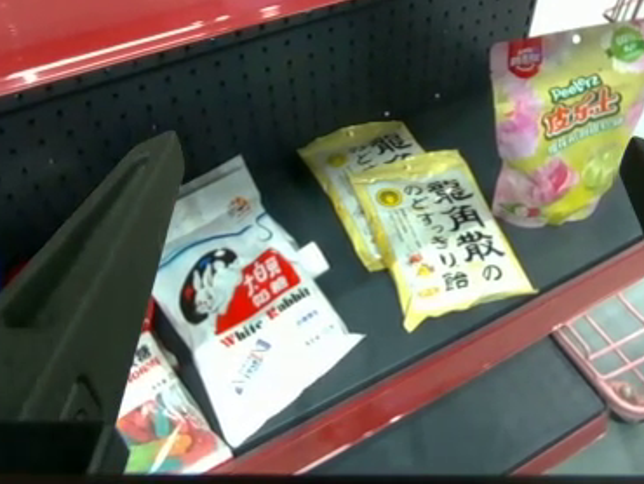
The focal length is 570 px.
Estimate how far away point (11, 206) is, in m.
0.545
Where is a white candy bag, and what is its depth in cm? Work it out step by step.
Position in the image: (249, 312)
Opposite edges: (181, 335), (298, 257)
Size in pixels = sqrt((298 - 181)^2 + (335 - 257)^2) = 141 px
True size: about 12.1 cm
Distance from the camera = focal length * true size / size in pixels = 570 * 12.1 / 141 = 48.9 cm
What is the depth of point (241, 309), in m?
0.496
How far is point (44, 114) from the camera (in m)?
0.510
